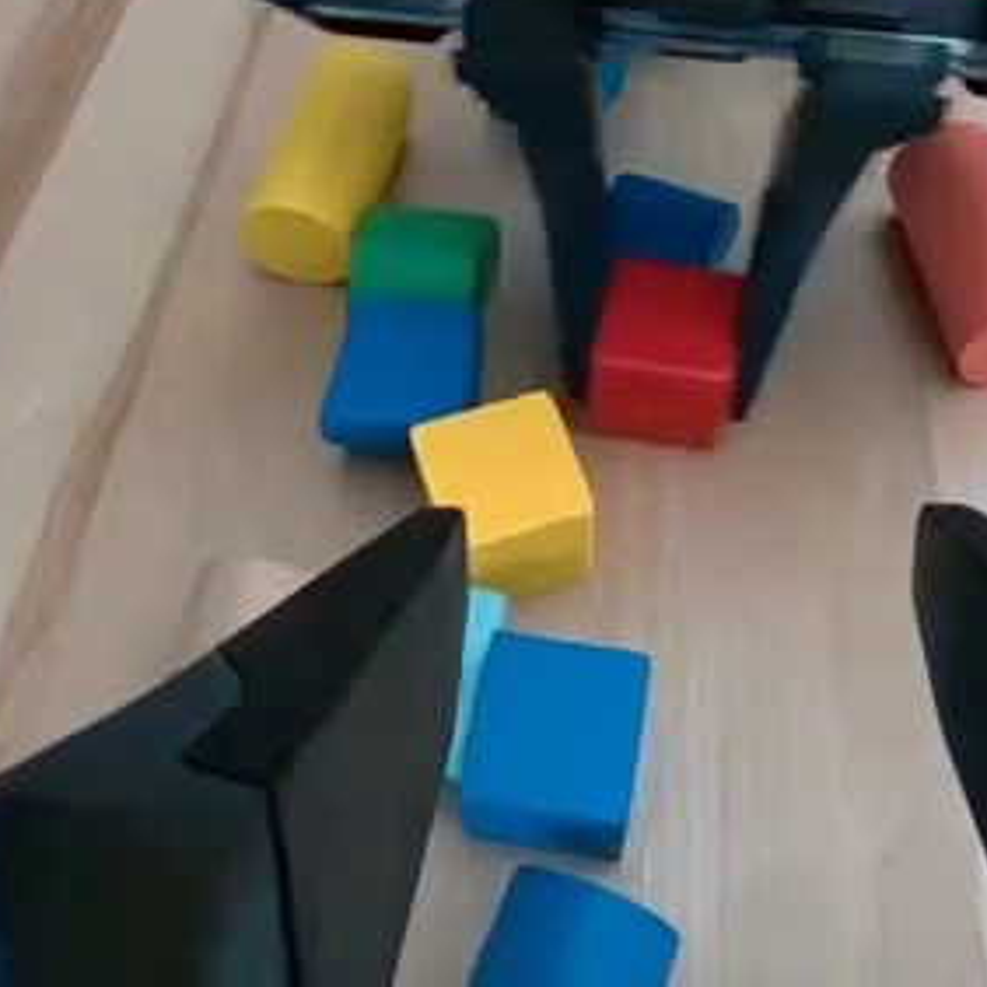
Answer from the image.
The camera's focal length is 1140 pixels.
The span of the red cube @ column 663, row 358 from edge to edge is 1.2 inches.
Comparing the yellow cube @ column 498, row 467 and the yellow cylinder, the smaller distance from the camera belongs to the yellow cube.
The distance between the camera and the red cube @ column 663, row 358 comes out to 9.4 inches.
